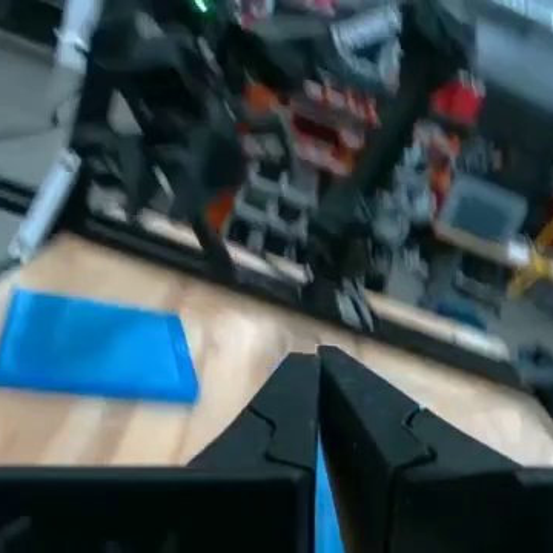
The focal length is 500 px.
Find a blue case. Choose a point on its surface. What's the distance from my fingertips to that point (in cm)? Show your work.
Where the fingertips would meet: pixel (317, 363), depth: about 10.9 cm
Blue case: pixel (83, 346), depth: about 45.2 cm
Forward = object depth - fingertip depth = 45.2 - 10.9 = 34.3 cm
Right of the fingertips: about -18.0 cm
Down from the fingertips: about 4.3 cm
Distance = sqrt(forward^2 + right^2 + down^2) = sqrt(34.3^2 + (-18.0)^2 + 4.3^2) = 39.0 cm
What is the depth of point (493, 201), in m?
2.178
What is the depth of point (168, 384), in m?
0.449
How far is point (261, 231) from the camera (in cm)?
226.0
